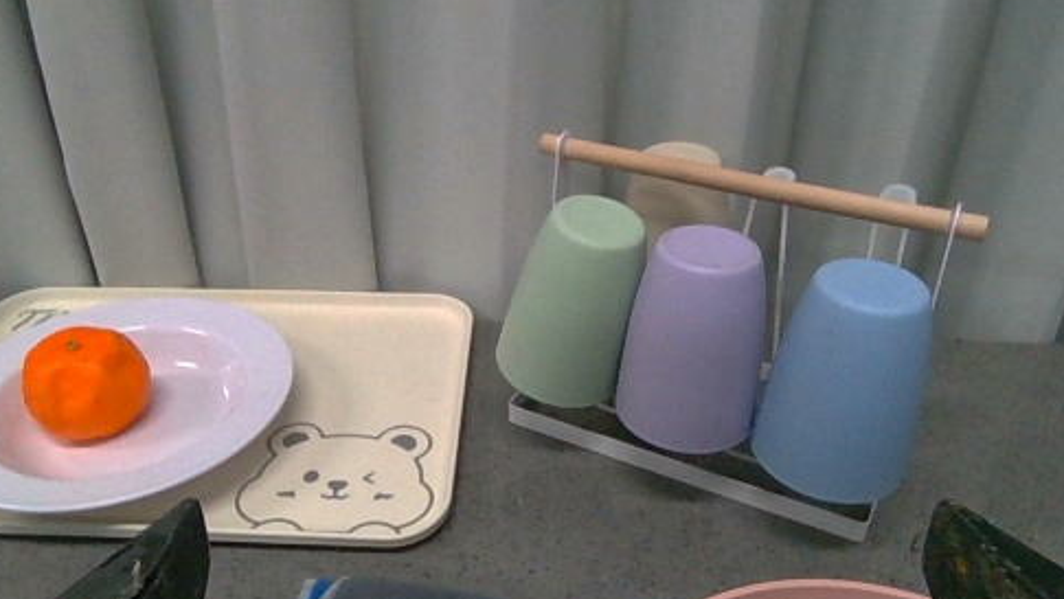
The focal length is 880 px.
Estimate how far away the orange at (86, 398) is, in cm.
56.3
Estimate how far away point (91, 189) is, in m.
0.65
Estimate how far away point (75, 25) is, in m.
0.57
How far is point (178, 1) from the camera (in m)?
0.60
